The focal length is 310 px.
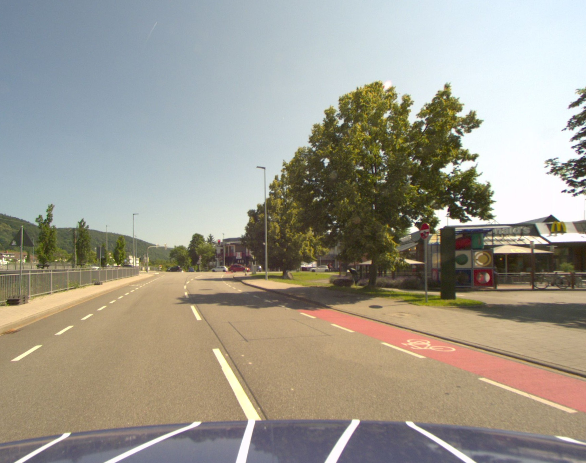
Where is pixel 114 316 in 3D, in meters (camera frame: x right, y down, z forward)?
(-5.95, 2.80, 9.31)

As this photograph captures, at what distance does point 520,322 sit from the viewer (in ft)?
30.4

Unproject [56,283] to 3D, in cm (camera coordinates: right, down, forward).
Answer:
(-1284, 273, 1492)

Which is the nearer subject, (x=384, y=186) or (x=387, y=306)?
(x=387, y=306)

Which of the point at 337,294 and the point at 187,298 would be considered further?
the point at 337,294

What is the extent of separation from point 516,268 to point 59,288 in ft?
126

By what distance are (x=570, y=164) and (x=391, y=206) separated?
6241 millimetres

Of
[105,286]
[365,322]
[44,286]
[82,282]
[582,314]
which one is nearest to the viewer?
[365,322]

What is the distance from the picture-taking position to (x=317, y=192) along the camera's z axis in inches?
668

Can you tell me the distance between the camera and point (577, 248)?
31.3 metres

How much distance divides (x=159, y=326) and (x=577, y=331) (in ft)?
34.3

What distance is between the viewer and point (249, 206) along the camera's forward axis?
118 feet

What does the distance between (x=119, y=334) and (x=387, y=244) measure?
9.89 m

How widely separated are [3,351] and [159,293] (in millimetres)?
11701

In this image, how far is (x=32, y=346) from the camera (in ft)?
18.6

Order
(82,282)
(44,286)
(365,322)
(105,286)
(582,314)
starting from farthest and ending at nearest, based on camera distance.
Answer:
(105,286) > (82,282) > (44,286) > (582,314) > (365,322)

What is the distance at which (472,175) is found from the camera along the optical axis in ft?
49.9

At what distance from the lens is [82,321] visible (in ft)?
28.3

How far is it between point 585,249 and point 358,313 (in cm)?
3137

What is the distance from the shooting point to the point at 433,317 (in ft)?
31.5

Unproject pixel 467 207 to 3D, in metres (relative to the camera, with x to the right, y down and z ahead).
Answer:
(7.57, -0.95, 15.08)

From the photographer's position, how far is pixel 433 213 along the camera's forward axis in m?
16.6

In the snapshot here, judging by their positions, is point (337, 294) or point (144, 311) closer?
point (144, 311)
